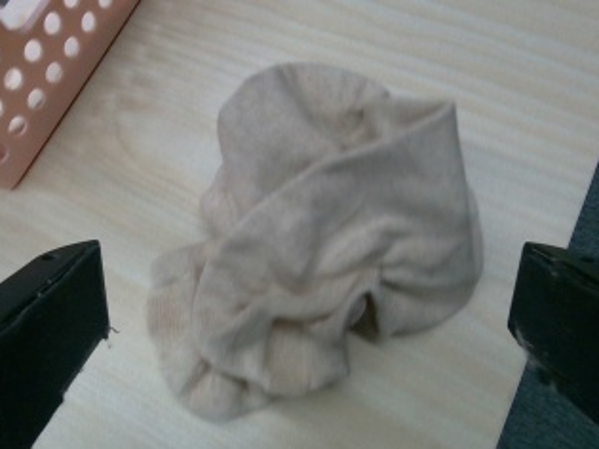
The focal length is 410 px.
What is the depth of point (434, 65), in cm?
19.8
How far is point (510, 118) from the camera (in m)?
0.187
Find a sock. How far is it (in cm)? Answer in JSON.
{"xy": [324, 236], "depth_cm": 16.2}
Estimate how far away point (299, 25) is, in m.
0.211
